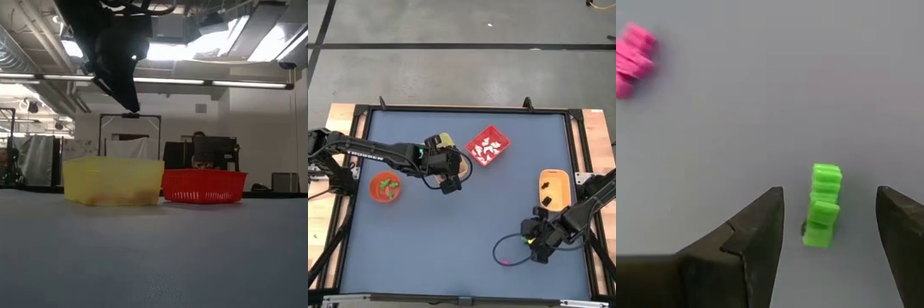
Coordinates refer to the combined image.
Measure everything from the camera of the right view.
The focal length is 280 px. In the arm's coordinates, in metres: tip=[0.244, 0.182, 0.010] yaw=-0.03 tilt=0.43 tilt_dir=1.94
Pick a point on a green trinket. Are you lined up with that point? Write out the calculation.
Green trinket: at (823, 205)
Spot straight below the gripper: (834, 201)
Offset right in the image ~ -0.004 m
Offset up in the image ~ -0.001 m
Image right, in the arm's axes = (cos(yaw), sin(yaw)) = (cos(-0.03), sin(-0.03)) = (1.000, -0.030)
Image up, in the arm's axes = (-sin(yaw), cos(yaw)) = (0.030, 1.000)
Move = offset right * image right + offset up * image up = -0.004 * (1.000, -0.030) + (-0.001) * (0.030, 1.000) = (-0.004, -0.001) m
Goal = tip + move = (0.244, 0.182) + (-0.004, -0.001) = (0.240, 0.181) m
Length of the move = sqrt((-0.004)**2 + (-0.001)**2) = 0.004 m
Lined up (within 0.02 m)? 0.004 < 0.02, so yes
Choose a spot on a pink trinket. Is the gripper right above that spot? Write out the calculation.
Pink trinket: at (624, 59)
Spot straight below the gripper: (834, 201)
Offset right in the image ~ -0.093 m
Offset up in the image ~ 0.061 m
Image right, in the arm's axes = (cos(yaw), sin(yaw)) = (cos(-0.03), sin(-0.03)) = (1.000, -0.030)
Image up, in the arm's axes = (-sin(yaw), cos(yaw)) = (0.030, 1.000)
Move = offset right * image right + offset up * image up = -0.093 * (1.000, -0.030) + 0.061 * (0.030, 1.000) = (-0.091, 0.064) m
Goal = tip + move = (0.244, 0.182) + (-0.091, 0.064) = (0.153, 0.246) m
Length of the move = sqrt((-0.091)**2 + 0.064**2) = 0.111 m
Lined up (within 0.02 m)? 0.111 >= 0.02, so no
